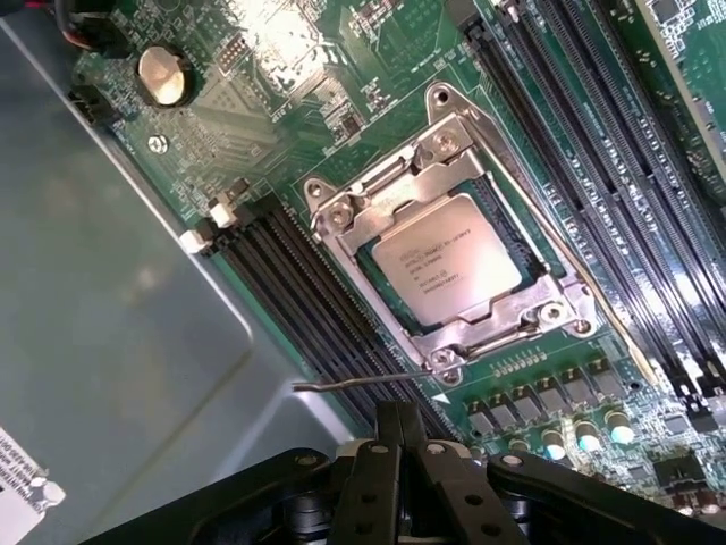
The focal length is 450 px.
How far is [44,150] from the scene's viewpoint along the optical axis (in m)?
0.164

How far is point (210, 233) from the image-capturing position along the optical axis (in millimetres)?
171

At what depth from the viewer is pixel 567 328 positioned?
164mm

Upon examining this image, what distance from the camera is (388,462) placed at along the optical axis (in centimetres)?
9.9

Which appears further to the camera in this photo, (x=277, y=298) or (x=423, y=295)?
(x=277, y=298)

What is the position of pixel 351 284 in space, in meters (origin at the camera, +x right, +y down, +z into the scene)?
(-0.005, 0.003, 0.185)

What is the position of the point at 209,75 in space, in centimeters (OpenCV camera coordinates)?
(-5.7, -7.5, 16.4)

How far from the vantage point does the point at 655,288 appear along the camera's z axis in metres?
0.147

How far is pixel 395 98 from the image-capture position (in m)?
0.148

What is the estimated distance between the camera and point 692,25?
0.387 ft

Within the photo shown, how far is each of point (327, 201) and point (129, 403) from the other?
97 millimetres

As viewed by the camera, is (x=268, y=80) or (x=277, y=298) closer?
(x=268, y=80)

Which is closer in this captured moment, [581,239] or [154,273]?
[581,239]

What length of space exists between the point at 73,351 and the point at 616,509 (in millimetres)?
152

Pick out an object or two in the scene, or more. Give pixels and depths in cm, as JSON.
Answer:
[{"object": "cpu", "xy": [447, 263], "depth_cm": 16.0}, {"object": "thin socket lever", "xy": [349, 382], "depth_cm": 20.6}, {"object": "grey case wall", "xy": [114, 341], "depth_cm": 15.3}, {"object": "metal-framed motherboard socket", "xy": [340, 216], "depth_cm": 16.7}]

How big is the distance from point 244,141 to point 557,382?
15.4cm

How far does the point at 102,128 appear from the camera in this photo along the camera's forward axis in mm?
185

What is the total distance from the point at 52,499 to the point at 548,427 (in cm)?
17.5
